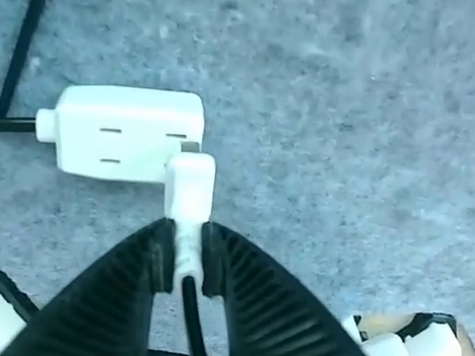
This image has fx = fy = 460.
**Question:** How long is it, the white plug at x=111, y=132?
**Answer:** 5.7 centimeters.

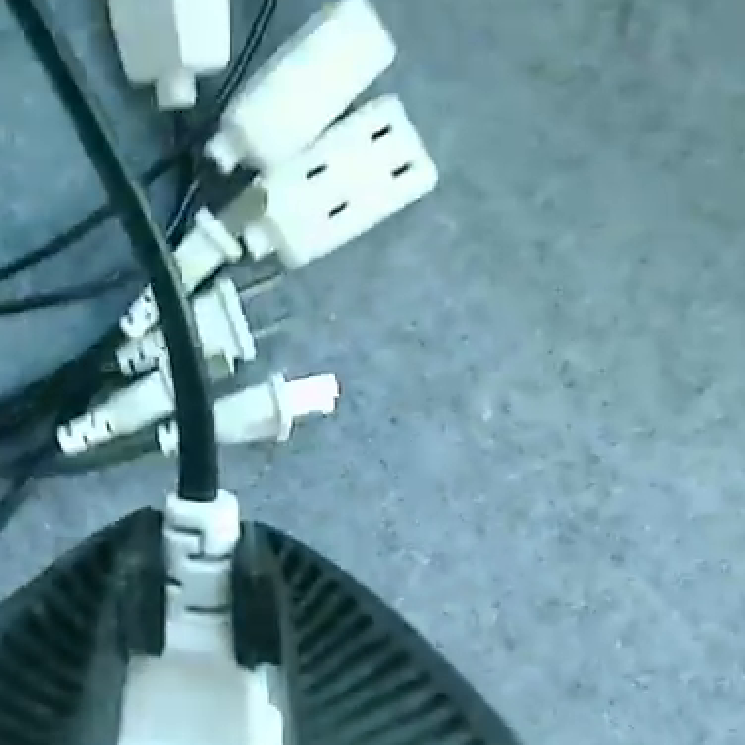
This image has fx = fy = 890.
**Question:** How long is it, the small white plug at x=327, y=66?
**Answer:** 5.8 centimeters.

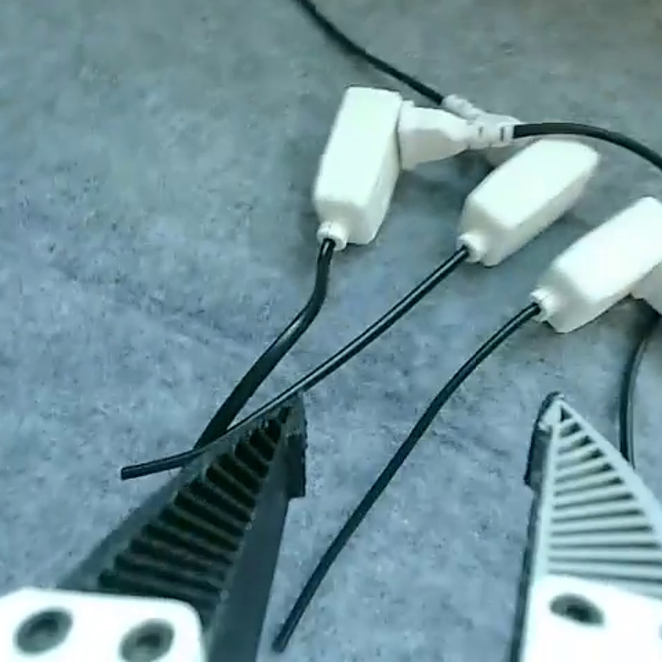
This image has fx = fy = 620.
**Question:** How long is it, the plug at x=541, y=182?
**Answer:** 5.6 centimeters.

